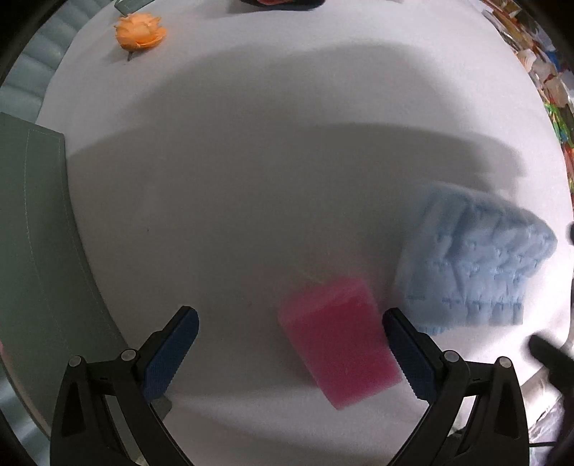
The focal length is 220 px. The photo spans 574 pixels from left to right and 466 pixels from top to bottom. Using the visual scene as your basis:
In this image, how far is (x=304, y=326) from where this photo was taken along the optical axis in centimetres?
9.8

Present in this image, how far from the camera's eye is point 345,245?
115 millimetres

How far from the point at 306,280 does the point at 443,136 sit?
13.0cm

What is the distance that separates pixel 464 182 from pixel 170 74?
221mm

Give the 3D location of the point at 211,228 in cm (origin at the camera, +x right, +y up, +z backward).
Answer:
(-4.2, 0.9, -11.7)

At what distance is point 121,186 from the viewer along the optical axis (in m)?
0.12

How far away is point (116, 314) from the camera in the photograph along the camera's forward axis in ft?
0.41

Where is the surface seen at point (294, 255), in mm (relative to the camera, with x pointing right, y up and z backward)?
(3, -5, -116)

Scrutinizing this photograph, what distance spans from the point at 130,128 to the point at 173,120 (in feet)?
0.14

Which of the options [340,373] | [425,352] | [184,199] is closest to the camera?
[425,352]

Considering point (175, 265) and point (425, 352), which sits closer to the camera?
point (425, 352)

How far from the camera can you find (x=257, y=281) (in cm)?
11.8

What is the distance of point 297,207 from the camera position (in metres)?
0.11

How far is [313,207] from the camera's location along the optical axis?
0.374ft

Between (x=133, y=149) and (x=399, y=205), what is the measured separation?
17.5 centimetres

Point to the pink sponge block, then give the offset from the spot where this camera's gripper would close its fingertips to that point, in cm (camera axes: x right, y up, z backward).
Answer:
(339,342), offset (2.4, -1.1, 3.5)

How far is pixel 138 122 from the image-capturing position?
0.373 feet

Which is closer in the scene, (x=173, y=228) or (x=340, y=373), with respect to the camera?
(x=340, y=373)
